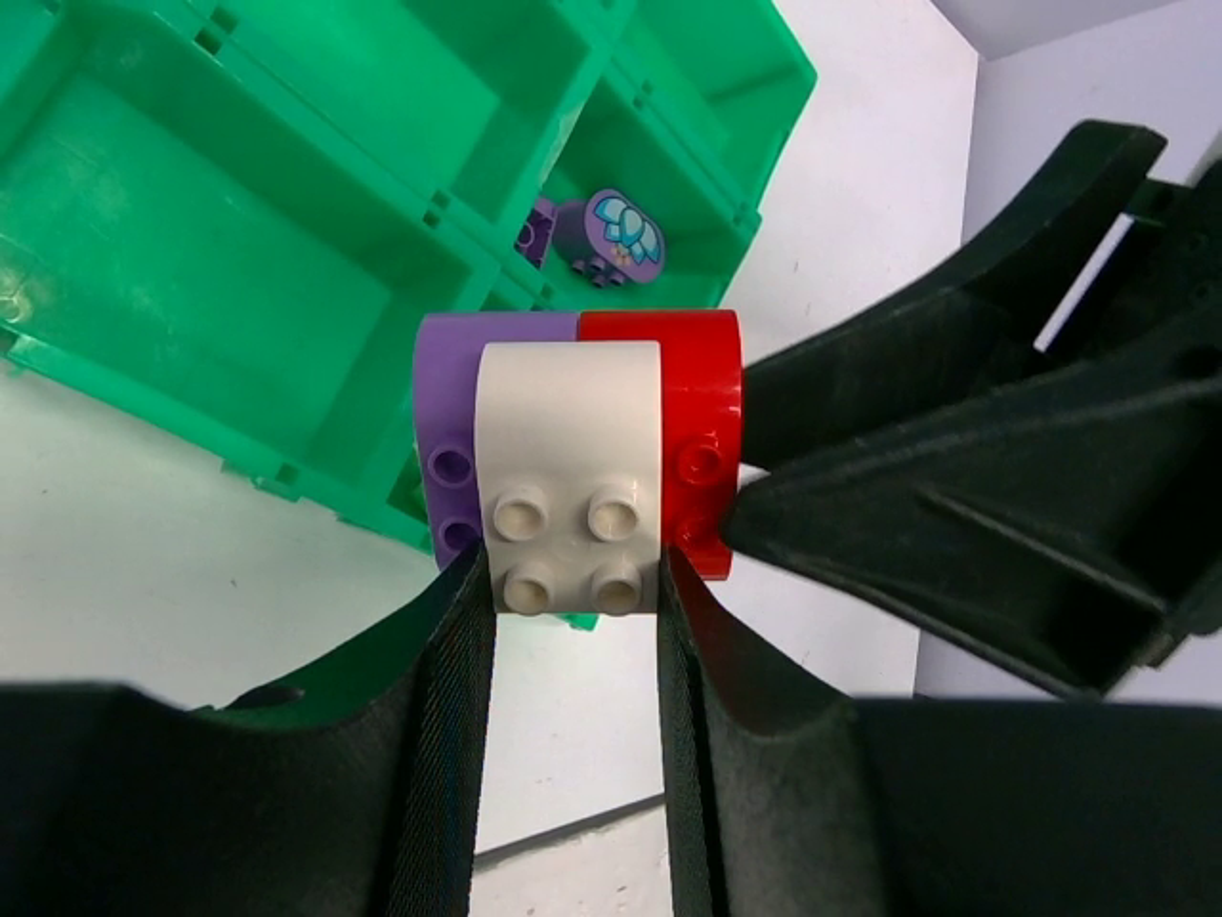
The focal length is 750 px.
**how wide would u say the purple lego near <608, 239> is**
about 6.4 centimetres

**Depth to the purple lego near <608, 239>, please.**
about 41.1 centimetres

